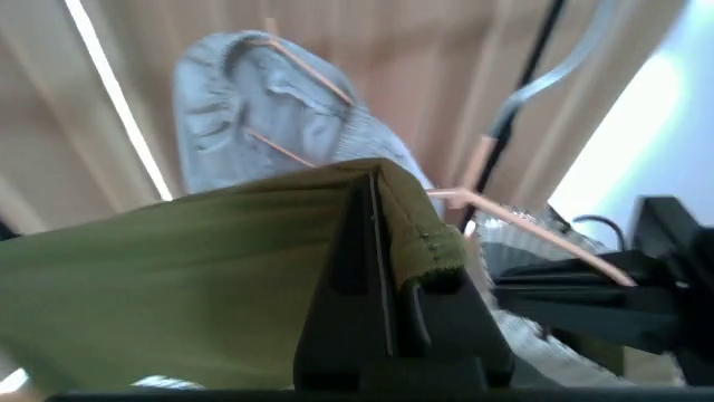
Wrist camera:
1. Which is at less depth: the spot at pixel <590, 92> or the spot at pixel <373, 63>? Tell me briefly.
It looks like the spot at pixel <373, 63> is nearer.
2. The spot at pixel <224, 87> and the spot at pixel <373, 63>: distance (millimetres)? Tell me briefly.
Around 334mm, point to point.
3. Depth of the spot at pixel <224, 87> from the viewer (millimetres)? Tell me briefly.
419mm from the camera.
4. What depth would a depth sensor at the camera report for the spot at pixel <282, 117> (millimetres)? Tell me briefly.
It's about 431mm away.
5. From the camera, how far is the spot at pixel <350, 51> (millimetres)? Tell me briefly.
It's roughly 636mm from the lens.
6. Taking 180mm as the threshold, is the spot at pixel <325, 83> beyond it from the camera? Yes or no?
Yes
